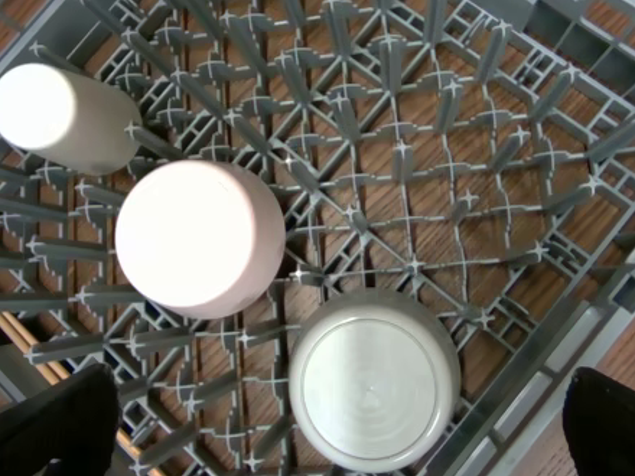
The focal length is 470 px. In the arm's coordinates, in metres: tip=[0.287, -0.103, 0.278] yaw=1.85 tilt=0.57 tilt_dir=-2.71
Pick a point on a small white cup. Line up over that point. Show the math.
Small white cup: at (62, 114)
Spot straight below the gripper: (371, 320)
Gap right in the image ≈ -0.200 m
Gap up in the image ≈ 0.129 m
Image right, in the arm's axes = (cos(yaw), sin(yaw)) = (cos(1.85), sin(1.85)) = (-0.276, 0.961)
Image up, in the arm's axes = (-sin(yaw), cos(yaw)) = (-0.961, -0.276)
Move = gap right · image right + gap up · image up = -0.200 · (-0.276, 0.961) + 0.129 · (-0.961, -0.276) = (-0.069, -0.228) m
Goal = tip + move = (0.287, -0.103) + (-0.069, -0.228) = (0.218, -0.331) m
Length of the move = √((-0.069)² + (-0.228)²) = 0.238 m
Lined up before the move (within 0.02 m)? 0.238 ≥ 0.02, so no
